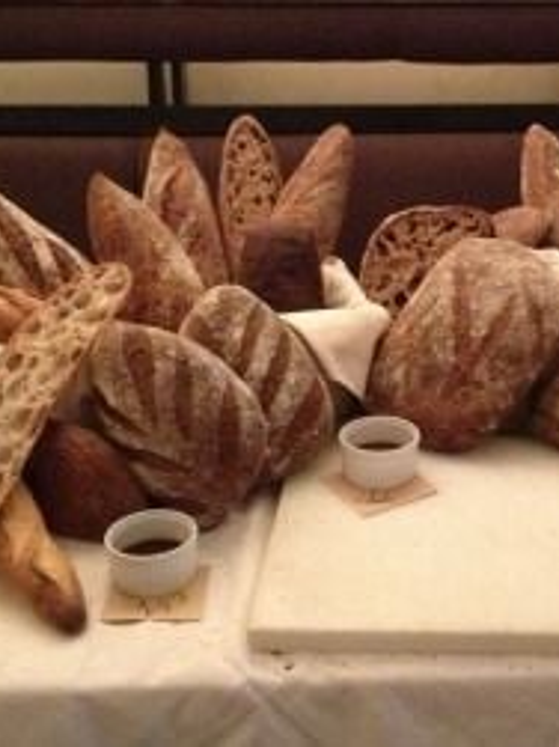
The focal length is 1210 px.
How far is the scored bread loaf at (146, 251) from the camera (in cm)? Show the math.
Endpoints: (98, 172), (176, 330)
True span ≈ 15.1 cm
Span in the image = sqrt((176 - 98)^2 + (330 - 172)^2) = 176 px
Depth = focal length * true span / span in the image = 1210 * 15.1 / 176 = 103.8 cm
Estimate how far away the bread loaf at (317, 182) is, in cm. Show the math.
Endpoints: (349, 129), (317, 247)
True span ≈ 12.4 cm
Span in the image = sqrt((349 - 317)^2 + (247 - 129)^2) = 122 px
Depth = focal length * true span / span in the image = 1210 * 12.4 / 122 = 123.0 cm
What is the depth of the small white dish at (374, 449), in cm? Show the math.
Endpoints: (338, 453), (420, 453)
True span ≈ 6.6 cm
Span in the image = 420 - 338 = 82 px
Depth = focal length * true span / span in the image = 1210 * 6.6 / 82 = 97.4 cm
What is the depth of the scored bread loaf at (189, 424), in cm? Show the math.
Endpoints: (103, 327), (248, 499)
True span ≈ 16.8 cm
Span in the image = sqrt((248 - 103)^2 + (499 - 327)^2) = 225 px
Depth = focal length * true span / span in the image = 1210 * 16.8 / 225 = 90.3 cm
